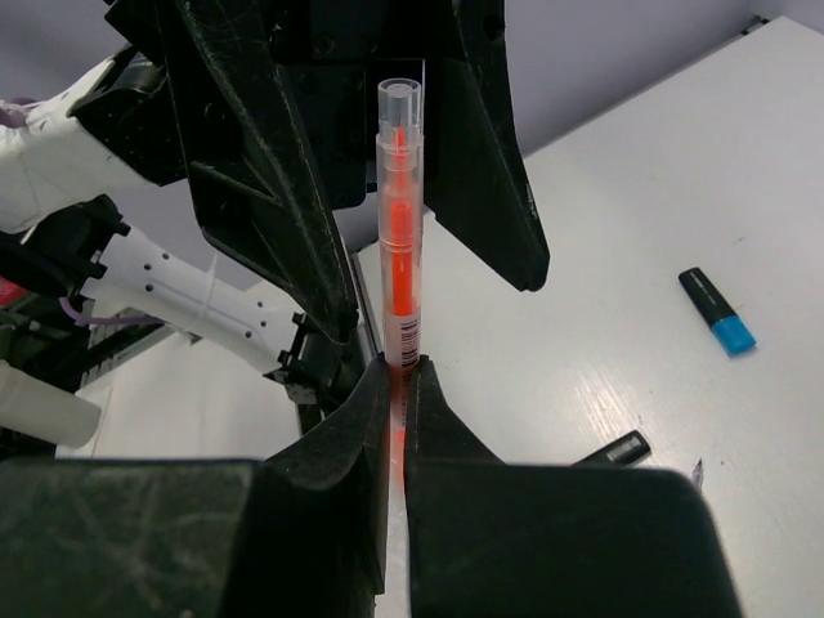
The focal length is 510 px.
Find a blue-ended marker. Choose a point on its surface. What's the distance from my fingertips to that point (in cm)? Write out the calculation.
Where the fingertips would meet: pixel (403, 370), depth ≈ 14.9 cm
Blue-ended marker: pixel (713, 308), depth ≈ 50.6 cm
Ahead = object depth − fingertip depth = 50.6 − 14.9 = 35.7 cm
Right of the fingertips ≈ 29.9 cm
Down from the fingertips ≈ -1.6 cm
Straight-line distance = √(ahead² + right² + down²) = √(35.7² + 29.9² + (-1.6)²) = 46.6 cm
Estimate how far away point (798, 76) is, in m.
0.63
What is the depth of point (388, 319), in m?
0.13
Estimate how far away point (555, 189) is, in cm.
70.6
